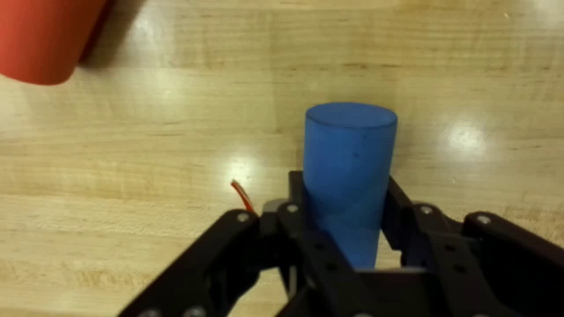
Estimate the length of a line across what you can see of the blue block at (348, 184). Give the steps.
Physical size ≈ 3.6 cm
Opposite edges: (303, 177), (386, 190)
Size in pixels = √((386 − 303)² + (190 − 177)²) = 84 px
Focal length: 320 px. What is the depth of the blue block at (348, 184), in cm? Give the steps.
Depth = focal length × physical size ÷ size in pixels = 320 × 3.6 ÷ 84 = 13.7 cm
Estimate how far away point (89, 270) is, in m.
0.241
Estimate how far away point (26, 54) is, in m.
0.138
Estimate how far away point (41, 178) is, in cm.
21.0
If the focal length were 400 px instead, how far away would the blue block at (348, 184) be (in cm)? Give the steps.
Depth = focal length × physical size ÷ size in pixels = 400 × 3.6 ÷ 84 = 17.1 cm
